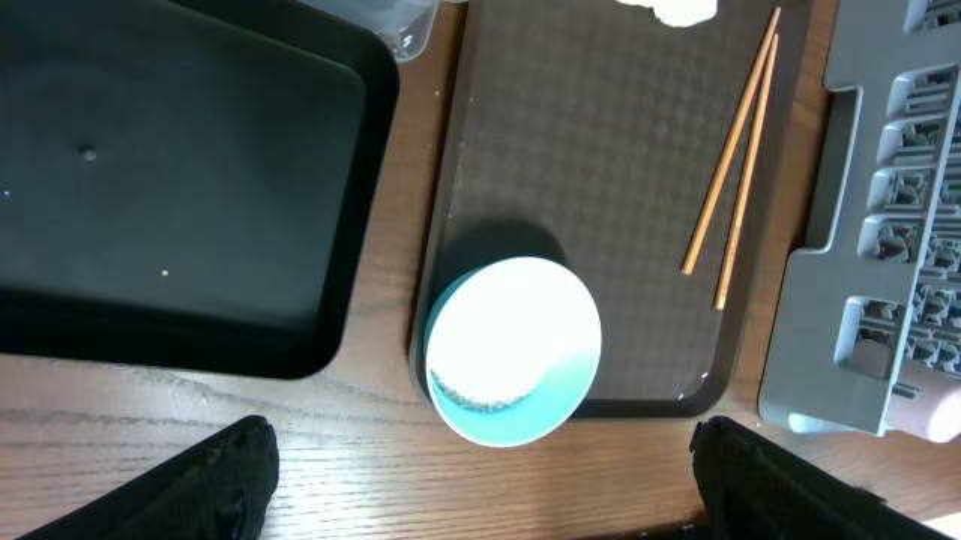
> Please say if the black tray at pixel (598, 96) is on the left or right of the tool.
Right
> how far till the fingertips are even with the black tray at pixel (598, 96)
29.9 centimeters
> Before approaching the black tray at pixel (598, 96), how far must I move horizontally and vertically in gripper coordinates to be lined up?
Right 8.2 centimeters, then up 3.0 centimeters
